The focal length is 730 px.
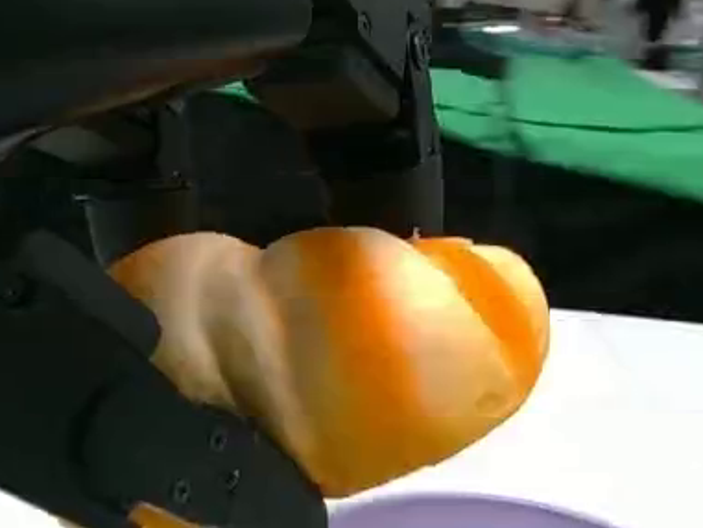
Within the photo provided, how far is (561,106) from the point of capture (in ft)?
2.395

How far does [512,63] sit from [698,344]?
559 mm

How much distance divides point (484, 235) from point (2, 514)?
0.486 m

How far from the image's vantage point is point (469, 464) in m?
0.331

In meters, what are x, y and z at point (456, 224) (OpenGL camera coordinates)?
(0.095, 0.036, -0.664)

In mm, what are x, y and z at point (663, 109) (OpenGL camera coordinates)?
(330, 165, -776)

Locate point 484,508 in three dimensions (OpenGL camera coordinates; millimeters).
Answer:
(47, -87, -264)

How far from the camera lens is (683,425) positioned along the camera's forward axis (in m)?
0.388

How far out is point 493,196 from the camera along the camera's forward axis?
0.655 meters

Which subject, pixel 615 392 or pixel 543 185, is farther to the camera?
pixel 543 185

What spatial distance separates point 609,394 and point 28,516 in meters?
0.298

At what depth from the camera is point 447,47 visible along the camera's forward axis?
0.956 metres

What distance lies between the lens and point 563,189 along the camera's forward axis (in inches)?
25.79

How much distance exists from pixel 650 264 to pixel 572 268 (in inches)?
2.80

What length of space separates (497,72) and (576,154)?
0.981 feet

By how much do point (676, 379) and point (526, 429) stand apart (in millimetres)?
126

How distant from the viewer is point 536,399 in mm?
393

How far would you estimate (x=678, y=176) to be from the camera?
2.121 feet

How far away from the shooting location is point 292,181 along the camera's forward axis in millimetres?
634

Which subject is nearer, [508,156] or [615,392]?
[615,392]
